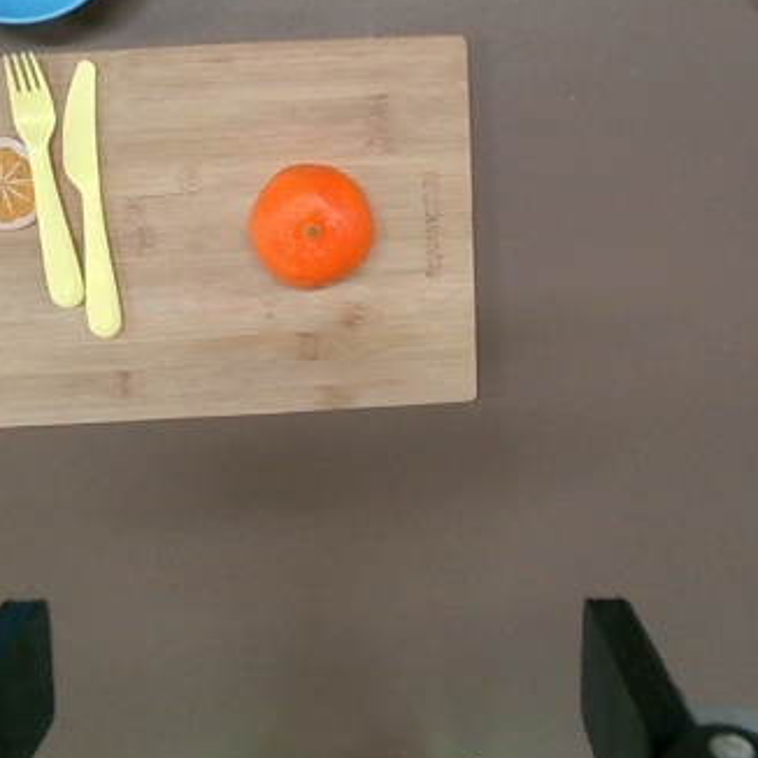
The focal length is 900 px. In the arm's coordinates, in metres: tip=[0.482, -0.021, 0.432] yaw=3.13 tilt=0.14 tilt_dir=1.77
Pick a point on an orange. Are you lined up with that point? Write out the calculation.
Orange: at (310, 215)
Spot straight below the gripper: (341, 245)
Error right in the image: about -0.017 m
Error up in the image: about 0.019 m
Image right, in the arm's axes = (cos(yaw), sin(yaw)) = (cos(3.13), sin(3.13)) = (-1.000, 0.012)
Image up, in the arm's axes = (-sin(yaw), cos(yaw)) = (-0.012, -1.000)
Move = error right * image right + error up * image up = -0.017 * (-1.000, 0.012) + 0.019 * (-0.012, -1.000) = (0.017, -0.019) m
Goal = tip + move = (0.482, -0.021) + (0.017, -0.019) = (0.499, -0.040) m
Distance to move = sqrt(0.017^2 + (-0.019)^2) = 0.025 m
Lined up (within 0.02 m)? 0.025 >= 0.02, so no
